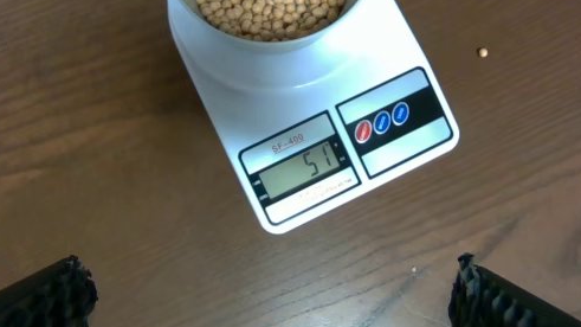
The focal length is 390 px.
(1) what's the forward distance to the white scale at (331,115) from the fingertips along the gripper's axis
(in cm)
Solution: The white scale at (331,115): 17.3 centimeters.
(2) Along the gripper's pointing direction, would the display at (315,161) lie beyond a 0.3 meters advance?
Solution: No
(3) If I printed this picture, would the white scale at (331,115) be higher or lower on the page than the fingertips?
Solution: The white scale at (331,115) is higher in the picture.
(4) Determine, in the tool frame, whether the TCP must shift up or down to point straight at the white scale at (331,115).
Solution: Move down.
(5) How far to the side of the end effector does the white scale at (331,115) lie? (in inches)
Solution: Roughly 1.5 inches right.
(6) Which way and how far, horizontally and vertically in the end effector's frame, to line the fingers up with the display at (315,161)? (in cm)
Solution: Go 2.7 centimeters right and 4.8 centimeters down.
